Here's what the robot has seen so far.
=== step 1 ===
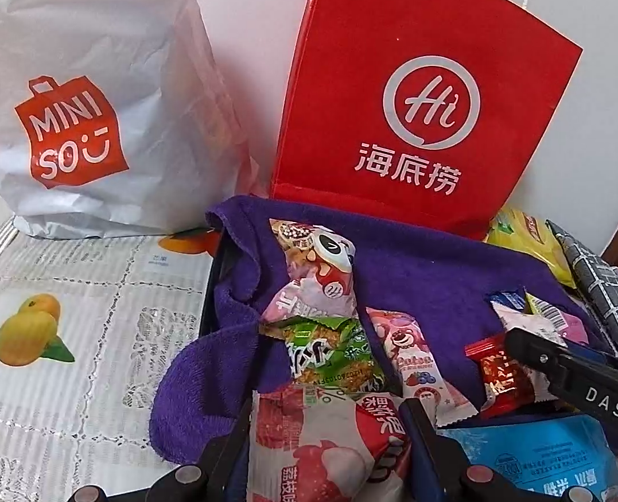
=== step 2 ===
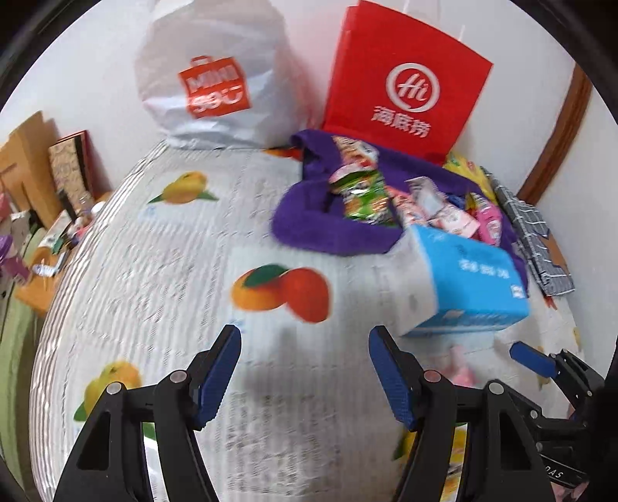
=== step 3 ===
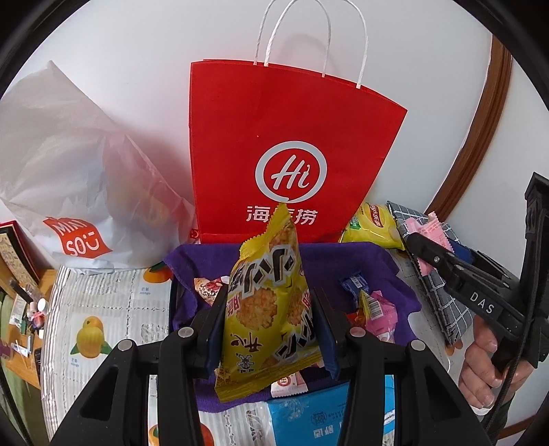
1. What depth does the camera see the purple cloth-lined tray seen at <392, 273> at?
31.1 centimetres
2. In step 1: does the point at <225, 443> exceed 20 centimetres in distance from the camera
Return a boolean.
false
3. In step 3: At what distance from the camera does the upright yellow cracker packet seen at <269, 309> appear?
8.3 centimetres
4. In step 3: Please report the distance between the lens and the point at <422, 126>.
32.8 centimetres
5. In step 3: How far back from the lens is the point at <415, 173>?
43.0 centimetres
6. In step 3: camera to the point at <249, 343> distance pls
8.0 centimetres
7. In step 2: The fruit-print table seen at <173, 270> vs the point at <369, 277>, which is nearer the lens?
the fruit-print table seen at <173, 270>
